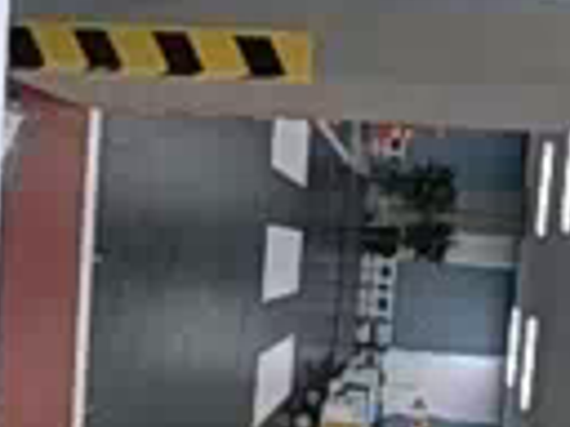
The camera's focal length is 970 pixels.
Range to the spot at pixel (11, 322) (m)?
2.60 meters

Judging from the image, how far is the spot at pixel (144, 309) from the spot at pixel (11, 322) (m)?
1.34 meters

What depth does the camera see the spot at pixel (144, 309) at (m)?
3.93 meters

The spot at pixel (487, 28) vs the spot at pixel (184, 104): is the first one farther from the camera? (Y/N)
N

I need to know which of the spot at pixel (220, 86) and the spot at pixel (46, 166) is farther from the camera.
The spot at pixel (46, 166)

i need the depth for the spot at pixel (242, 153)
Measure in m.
5.89 meters

